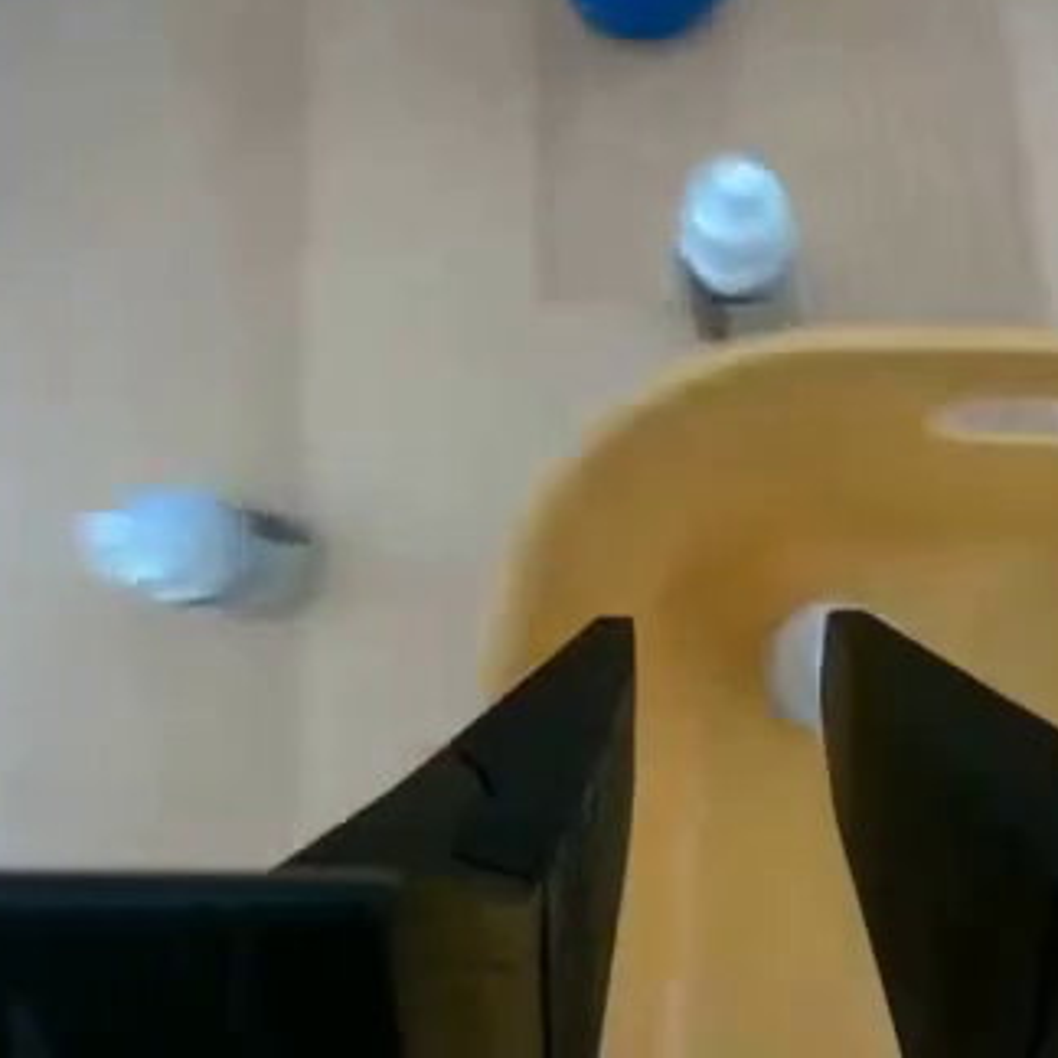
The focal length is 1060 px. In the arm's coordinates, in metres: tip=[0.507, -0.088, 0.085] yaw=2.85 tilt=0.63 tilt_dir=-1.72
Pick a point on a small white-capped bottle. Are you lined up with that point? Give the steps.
Small white-capped bottle: pixel (795, 661)
Where the gripper would land if lowered straight down: (750, 710)
Error right in the picture: about 0.007 m
Error up in the picture: about 0.007 m
Picture right, in the arm's axes = (cos(yaw), sin(yaw)) = (cos(2.85), sin(2.85)) = (-0.958, 0.287)
Picture up, in the arm's axes = (-sin(yaw), cos(yaw)) = (-0.287, -0.958)
Move = error right * picture right + error up * picture up = 0.007 * (-0.958, 0.287) + 0.007 * (-0.287, -0.958) = (-0.009, -0.005) m
Target = tip + move = (0.507, -0.088) + (-0.009, -0.005) = (0.498, -0.093) m
Distance to move = sqrt((-0.009)^2 + (-0.005)^2) = 0.010 m
Lined up (within 0.02 m)? 0.010 < 0.02, so yes
